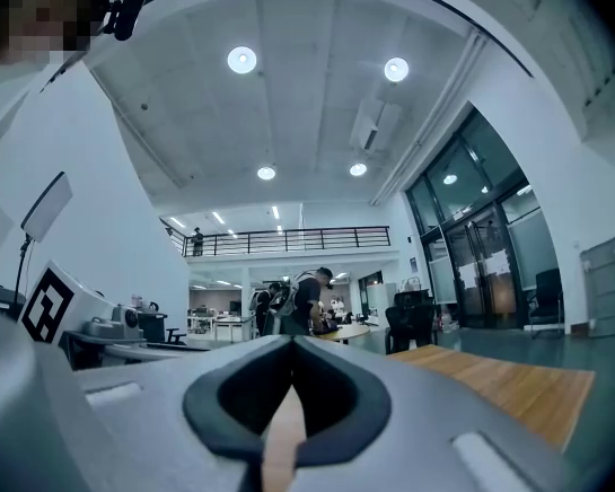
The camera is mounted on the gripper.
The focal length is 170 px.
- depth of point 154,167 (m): 4.4
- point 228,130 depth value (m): 4.2
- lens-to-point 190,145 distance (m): 4.3
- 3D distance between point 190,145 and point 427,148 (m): 7.0
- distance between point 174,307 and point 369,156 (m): 7.1
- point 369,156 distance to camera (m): 5.4
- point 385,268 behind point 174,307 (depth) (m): 4.0
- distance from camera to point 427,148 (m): 3.8
